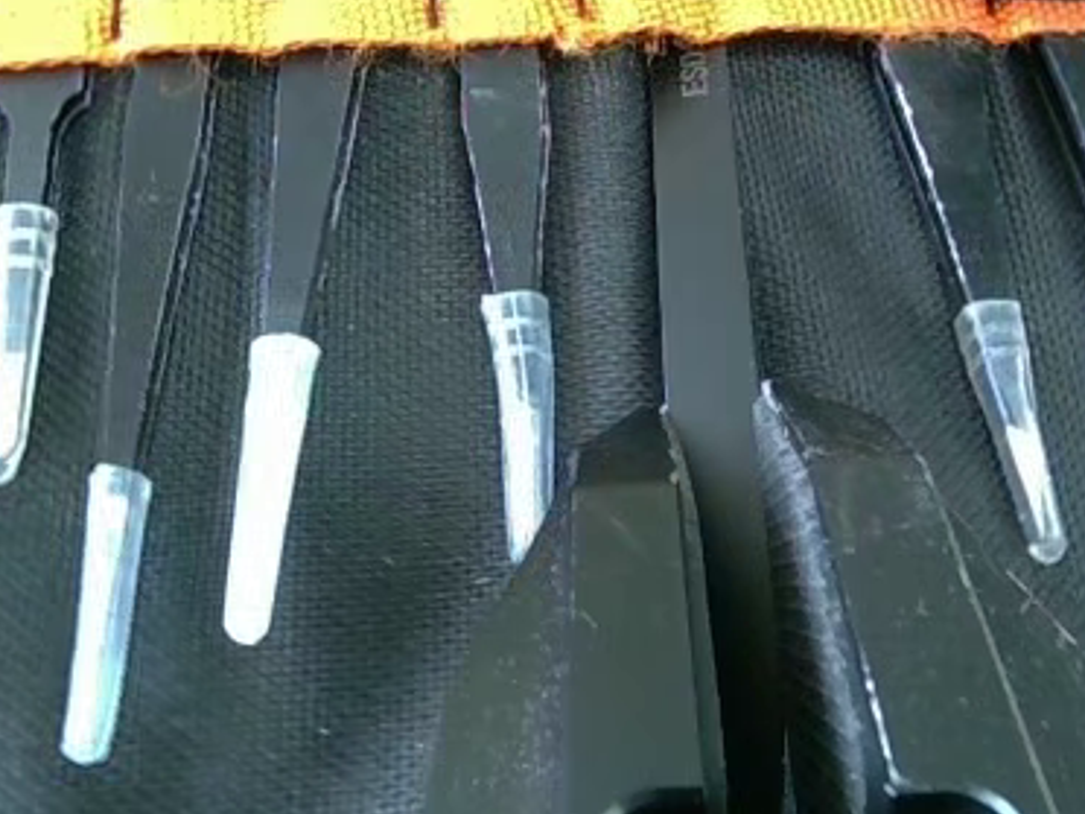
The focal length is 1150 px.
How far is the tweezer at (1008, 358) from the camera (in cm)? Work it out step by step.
Physical size ≈ 5.3 cm
Edges: (928, 69), (1063, 555)
Apparent size = √((1063 − 928)² + (555 − 69)²) = 504 px
Distance = focal length × physical size ÷ apparent size = 1150 × 5.3 ÷ 504 = 12.1 cm
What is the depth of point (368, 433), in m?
0.105
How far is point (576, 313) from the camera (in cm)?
11.2
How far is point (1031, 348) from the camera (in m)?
0.116
